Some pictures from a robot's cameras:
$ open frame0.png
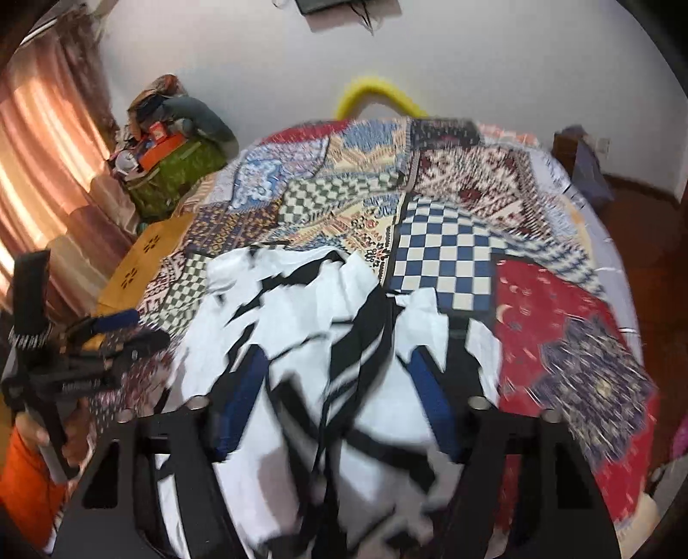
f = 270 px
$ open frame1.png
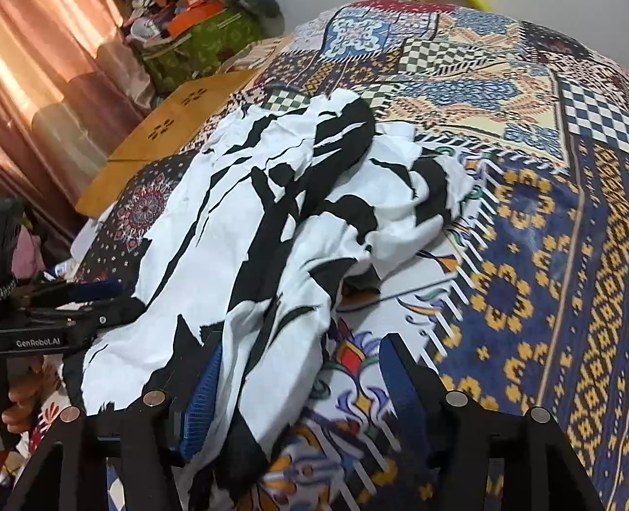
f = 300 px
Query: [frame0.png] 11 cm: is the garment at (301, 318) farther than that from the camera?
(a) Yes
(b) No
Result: (a)
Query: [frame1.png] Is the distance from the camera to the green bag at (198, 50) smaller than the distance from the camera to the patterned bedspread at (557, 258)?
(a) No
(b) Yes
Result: (a)
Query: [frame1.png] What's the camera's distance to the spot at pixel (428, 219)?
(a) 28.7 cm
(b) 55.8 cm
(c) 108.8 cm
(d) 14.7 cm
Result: (d)
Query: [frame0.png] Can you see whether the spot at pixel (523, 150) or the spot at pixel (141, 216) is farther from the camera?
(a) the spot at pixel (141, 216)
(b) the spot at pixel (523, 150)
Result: (a)
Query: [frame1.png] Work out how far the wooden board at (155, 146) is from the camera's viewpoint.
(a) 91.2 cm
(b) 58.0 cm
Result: (b)
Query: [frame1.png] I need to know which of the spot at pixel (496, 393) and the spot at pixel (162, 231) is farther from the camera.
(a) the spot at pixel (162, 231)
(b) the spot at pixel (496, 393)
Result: (a)
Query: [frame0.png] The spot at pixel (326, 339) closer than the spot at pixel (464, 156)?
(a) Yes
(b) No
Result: (a)
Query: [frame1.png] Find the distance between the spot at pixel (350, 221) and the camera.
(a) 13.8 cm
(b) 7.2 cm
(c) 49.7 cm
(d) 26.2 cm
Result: (a)
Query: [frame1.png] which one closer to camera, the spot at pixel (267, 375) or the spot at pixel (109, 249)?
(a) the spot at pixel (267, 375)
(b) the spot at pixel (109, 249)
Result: (a)
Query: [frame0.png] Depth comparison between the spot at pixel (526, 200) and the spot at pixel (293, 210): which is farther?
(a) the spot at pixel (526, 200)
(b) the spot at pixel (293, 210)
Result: (b)
